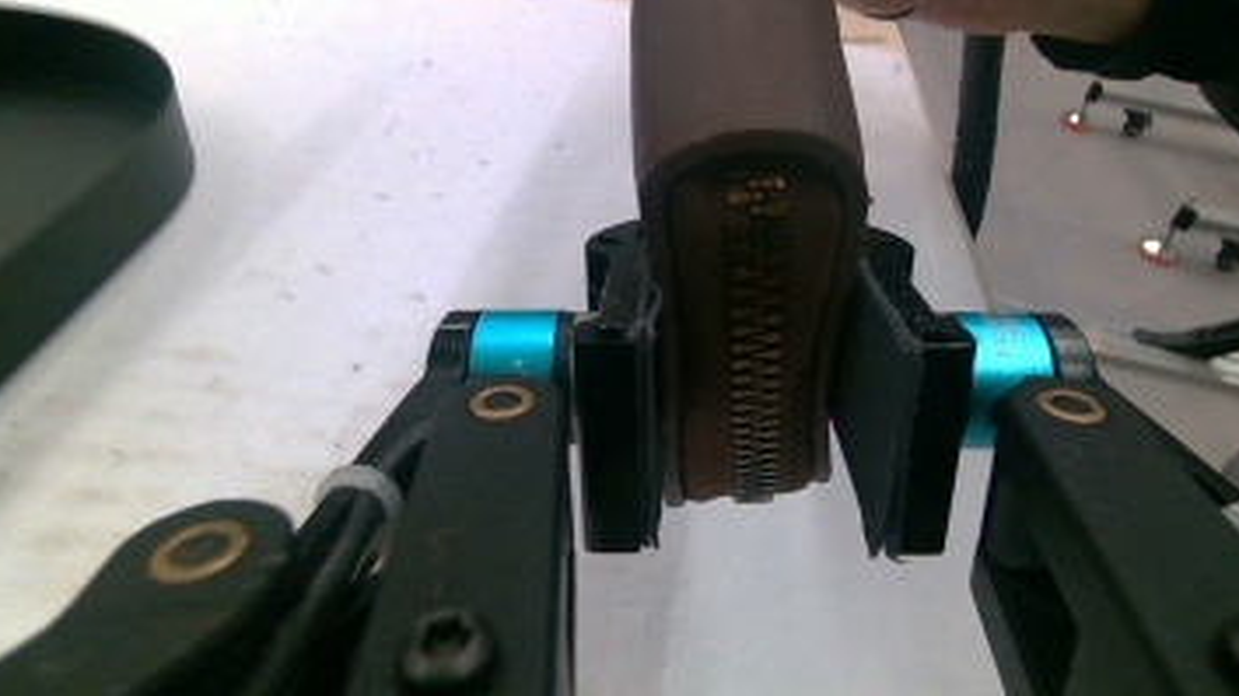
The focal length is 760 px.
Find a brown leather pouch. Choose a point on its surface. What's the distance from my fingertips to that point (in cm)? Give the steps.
Where the fingertips would meet: at (740, 326), depth ≈ 11.4 cm
Brown leather pouch: at (750, 176), depth ≈ 7.9 cm
Ahead = object depth - fingertip depth = 7.9 - 11.4 = -3.5 cm
Right of the fingertips ≈ -0.2 cm
Down from the fingertips ≈ -1.8 cm
Total distance = √(ahead² + right² + down²) = √((-3.5)² + (-0.2)² + (-1.8)²) = 3.9 cm
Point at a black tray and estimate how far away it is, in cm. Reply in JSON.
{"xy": [64, 162], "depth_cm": 26.1}
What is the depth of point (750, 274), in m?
0.086
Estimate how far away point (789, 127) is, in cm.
7.6
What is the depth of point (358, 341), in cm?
22.0
